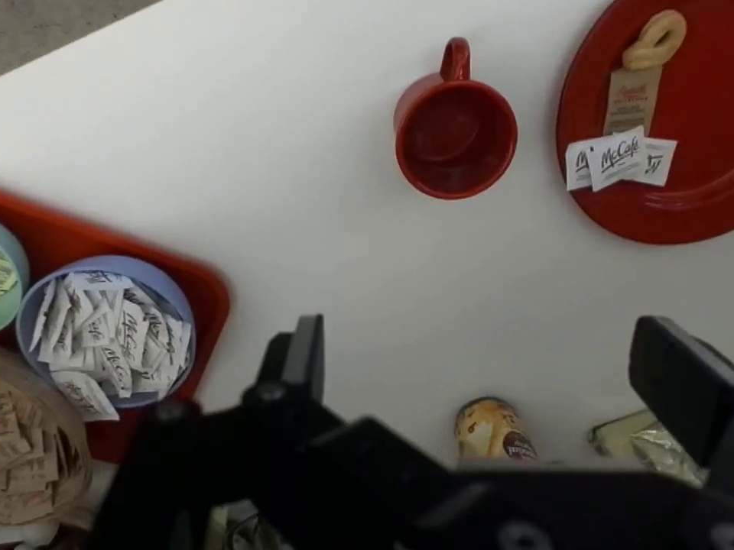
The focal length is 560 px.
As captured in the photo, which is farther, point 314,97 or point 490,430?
point 490,430

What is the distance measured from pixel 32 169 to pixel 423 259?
1.206 ft

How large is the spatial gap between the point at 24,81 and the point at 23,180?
3.49 inches

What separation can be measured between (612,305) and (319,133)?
1.167ft

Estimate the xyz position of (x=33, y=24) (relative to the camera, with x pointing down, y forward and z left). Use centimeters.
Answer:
(-56.8, 127.8, 75.6)

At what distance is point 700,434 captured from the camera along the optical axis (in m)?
0.124

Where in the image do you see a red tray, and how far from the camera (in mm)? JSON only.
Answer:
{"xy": [207, 306], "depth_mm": 567}

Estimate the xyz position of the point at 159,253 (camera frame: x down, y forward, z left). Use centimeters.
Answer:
(-2.0, 53.7, 19.8)

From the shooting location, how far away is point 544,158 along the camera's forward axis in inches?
20.31

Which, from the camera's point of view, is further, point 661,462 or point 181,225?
point 661,462

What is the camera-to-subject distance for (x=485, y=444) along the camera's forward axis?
0.599m

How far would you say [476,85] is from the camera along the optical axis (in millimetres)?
410

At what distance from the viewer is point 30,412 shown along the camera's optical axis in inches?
22.62

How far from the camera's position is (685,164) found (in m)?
0.525

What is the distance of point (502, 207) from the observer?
21.12 inches

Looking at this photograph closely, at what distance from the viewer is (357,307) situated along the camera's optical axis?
0.581 metres

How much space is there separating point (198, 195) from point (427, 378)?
312 mm

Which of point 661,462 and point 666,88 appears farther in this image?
point 661,462
